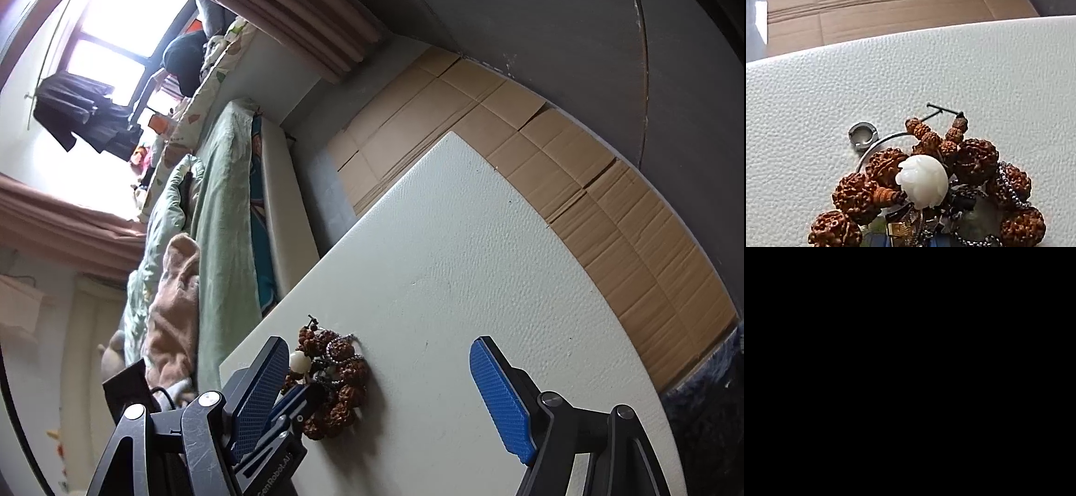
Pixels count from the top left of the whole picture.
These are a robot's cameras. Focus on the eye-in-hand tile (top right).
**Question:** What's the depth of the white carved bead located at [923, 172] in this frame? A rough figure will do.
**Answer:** I'd estimate 5 in.

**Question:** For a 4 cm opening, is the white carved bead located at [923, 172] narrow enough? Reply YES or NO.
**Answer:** YES

